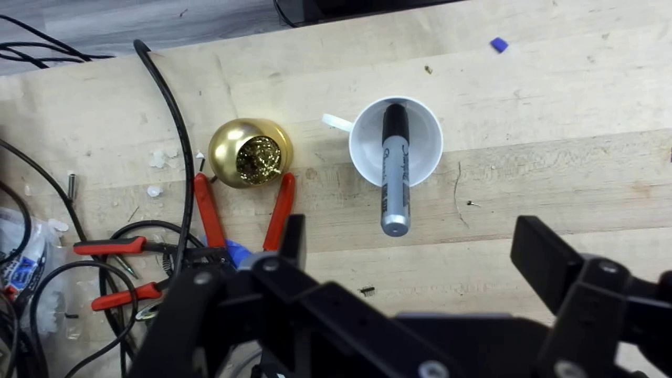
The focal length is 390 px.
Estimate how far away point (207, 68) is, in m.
0.393
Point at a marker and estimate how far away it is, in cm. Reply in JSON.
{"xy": [395, 197], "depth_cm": 27.1}
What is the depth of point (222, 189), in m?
0.413
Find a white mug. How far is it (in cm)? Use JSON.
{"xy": [365, 129], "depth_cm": 31.9}
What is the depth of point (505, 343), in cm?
8.7
